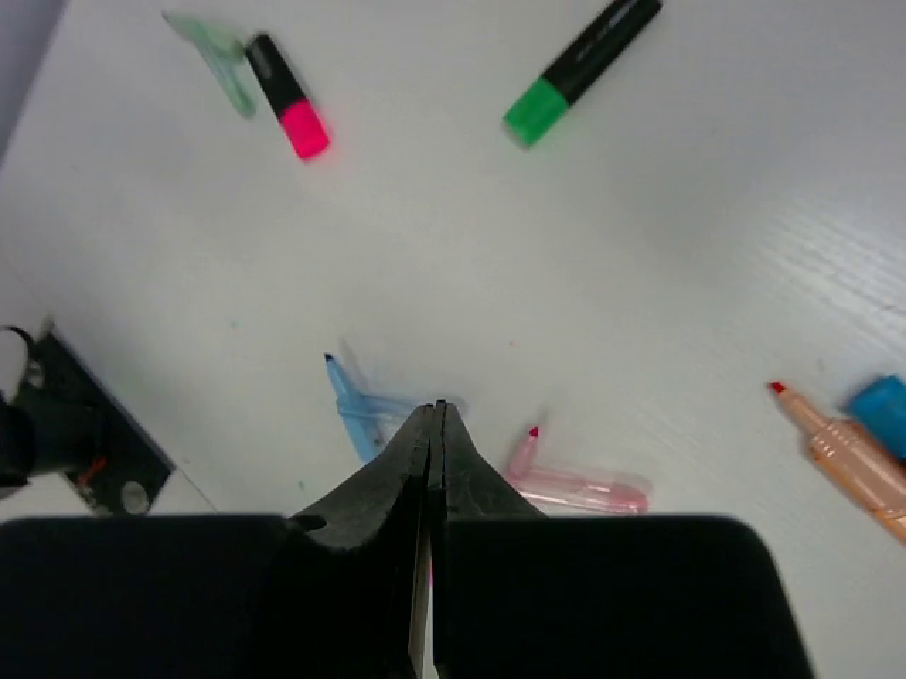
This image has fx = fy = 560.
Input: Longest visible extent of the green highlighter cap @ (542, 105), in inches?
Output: It measures roughly 1.3 in.
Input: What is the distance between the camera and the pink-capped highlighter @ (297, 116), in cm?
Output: 39.2 cm.
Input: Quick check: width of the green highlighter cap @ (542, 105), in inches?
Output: I'd say 0.9 in.
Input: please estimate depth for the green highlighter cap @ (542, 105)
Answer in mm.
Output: The green highlighter cap @ (542, 105) sits about 322 mm away.
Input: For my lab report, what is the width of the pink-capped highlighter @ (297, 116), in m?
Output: It's about 0.024 m across.
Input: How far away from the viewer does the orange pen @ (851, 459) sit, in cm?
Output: Roughly 27.3 cm from the viewpoint.
